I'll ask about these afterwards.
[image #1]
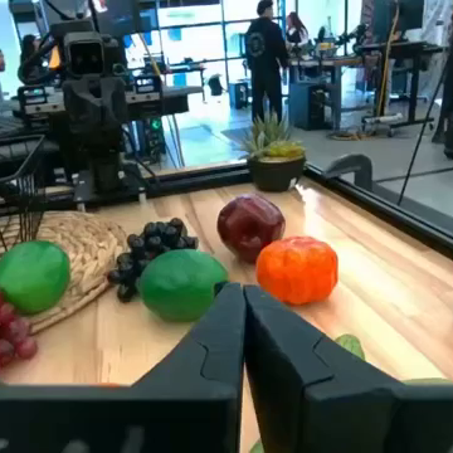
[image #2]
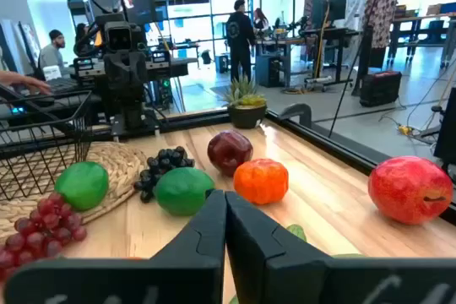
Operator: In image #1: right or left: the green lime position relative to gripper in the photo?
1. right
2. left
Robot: 2. left
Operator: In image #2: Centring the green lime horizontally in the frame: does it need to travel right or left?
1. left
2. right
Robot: 2. right
